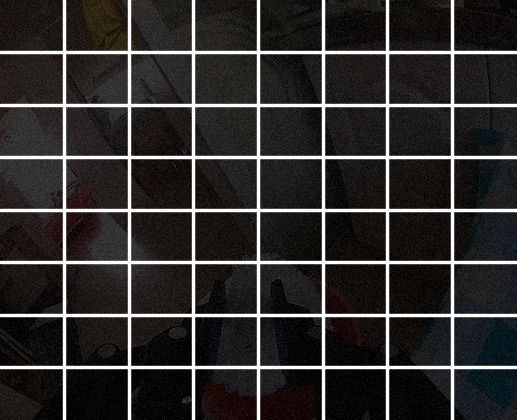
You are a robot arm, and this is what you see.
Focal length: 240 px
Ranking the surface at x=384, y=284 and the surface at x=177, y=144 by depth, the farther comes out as the surface at x=177, y=144.
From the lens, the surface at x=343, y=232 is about 91.7cm away.
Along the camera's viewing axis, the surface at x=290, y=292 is 11.9cm out.
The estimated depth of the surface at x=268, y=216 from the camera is 63.6cm.
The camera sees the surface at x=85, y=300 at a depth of 150.6cm.
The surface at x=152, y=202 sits 232.7cm from the camera.
